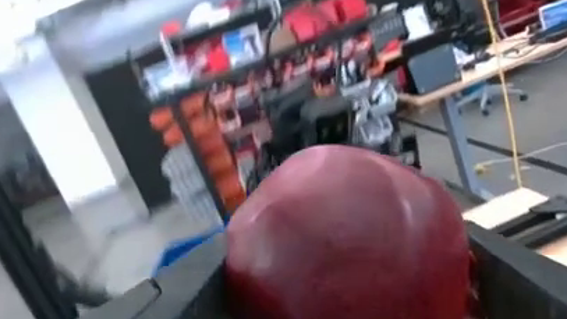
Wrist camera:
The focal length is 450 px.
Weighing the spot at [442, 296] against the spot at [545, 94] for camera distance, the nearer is the spot at [442, 296].
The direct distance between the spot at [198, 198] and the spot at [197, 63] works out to 0.79 metres.
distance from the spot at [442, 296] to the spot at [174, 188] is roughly 2.72 metres
